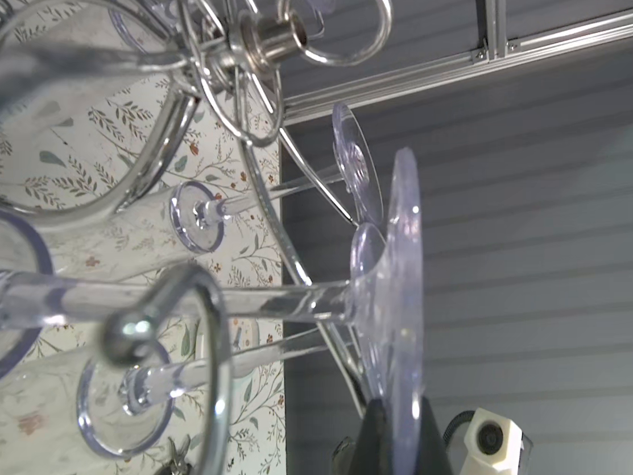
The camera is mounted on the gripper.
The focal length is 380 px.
Tell me: pixel (445, 56) or pixel (577, 209), which is nearer the camera? Answer in JSON.
Answer:
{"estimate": "pixel (577, 209)"}
Depth estimate for pixel (492, 137), please. Report lengths in cm. Answer in JSON.
Answer:
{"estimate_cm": 66}
Find the distance between pixel (631, 15) and the camera. Report lengths in cm. Answer in JSON.
Answer:
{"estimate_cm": 54}
If you stretched a string from pixel (531, 323) straight to pixel (445, 56), how long would it be? Report lengths in cm. Answer in JSON.
Answer:
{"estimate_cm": 49}
is the camera less than 80 cm away from pixel (18, 162)
Answer in JSON.
Answer:
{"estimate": true}
distance from camera to pixel (531, 323)? Report lengths in cm. Answer in JSON.
Answer:
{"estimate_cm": 59}
depth from camera for pixel (555, 202)
Report lengths in cm. Answer in JSON.
Answer:
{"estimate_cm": 59}
